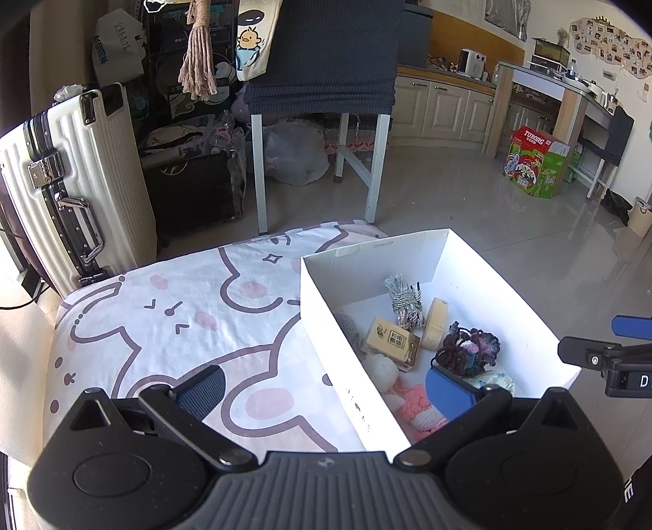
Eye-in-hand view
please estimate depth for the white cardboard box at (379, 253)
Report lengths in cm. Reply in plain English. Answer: Measured from the camera, the white cardboard box at (379, 253) is 43.4 cm away.
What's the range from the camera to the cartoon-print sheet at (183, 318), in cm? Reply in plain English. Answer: From where the picture was taken, the cartoon-print sheet at (183, 318) is about 44.5 cm away.
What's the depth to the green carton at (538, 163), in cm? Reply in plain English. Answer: Along the camera's viewing axis, the green carton at (538, 163) is 122.3 cm out.
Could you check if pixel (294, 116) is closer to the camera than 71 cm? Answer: No.
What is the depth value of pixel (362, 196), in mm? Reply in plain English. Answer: Relative to the camera, pixel (362, 196) sits at a depth of 1105 mm.
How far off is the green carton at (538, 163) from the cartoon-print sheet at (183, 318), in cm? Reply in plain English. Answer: Going straight from the cartoon-print sheet at (183, 318) to the green carton at (538, 163) covers 174.6 cm.
